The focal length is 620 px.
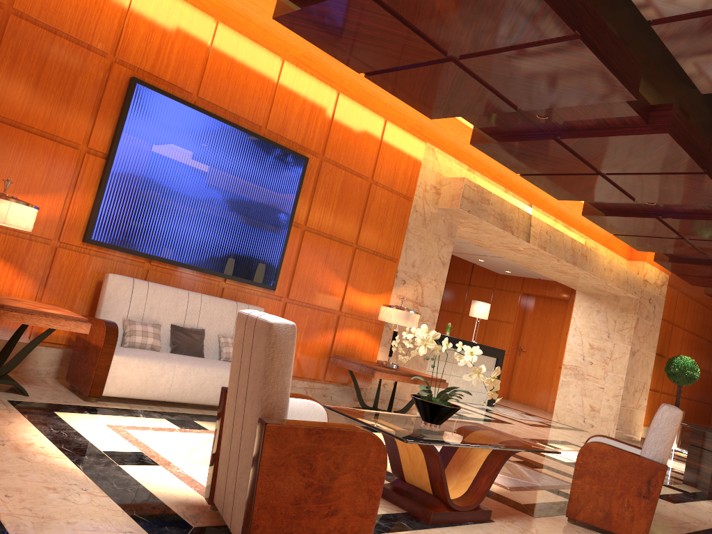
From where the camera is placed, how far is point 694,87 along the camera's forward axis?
6.36 meters

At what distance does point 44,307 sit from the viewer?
4363 millimetres

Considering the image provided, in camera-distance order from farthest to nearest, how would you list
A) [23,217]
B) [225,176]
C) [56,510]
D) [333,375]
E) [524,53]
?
[333,375], [225,176], [524,53], [23,217], [56,510]

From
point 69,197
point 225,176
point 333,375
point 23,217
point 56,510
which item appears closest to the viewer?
point 56,510

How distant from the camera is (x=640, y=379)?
40.8ft

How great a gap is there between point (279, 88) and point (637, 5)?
356cm

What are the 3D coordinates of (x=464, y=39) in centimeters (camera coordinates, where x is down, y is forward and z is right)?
(-154, 468, 82)

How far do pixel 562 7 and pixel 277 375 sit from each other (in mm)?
3156

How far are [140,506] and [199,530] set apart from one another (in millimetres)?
313

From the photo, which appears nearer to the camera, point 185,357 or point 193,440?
point 193,440

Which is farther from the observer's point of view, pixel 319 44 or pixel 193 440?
pixel 319 44

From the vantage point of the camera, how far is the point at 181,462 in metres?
3.57

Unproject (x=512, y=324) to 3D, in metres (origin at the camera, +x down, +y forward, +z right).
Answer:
(2.05, 15.44, 3.93)

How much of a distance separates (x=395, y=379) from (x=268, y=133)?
288 cm

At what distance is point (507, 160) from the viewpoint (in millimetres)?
7308

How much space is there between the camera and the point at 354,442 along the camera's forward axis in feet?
8.17

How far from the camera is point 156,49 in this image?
17.6 feet

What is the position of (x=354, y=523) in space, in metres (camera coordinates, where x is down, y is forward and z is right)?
(1.13, 2.48, -0.01)

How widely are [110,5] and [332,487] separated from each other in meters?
4.39

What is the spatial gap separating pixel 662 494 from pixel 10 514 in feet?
21.1

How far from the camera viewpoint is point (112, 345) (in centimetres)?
455

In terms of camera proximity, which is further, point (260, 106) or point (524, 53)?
point (260, 106)

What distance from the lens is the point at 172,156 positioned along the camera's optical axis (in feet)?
18.0
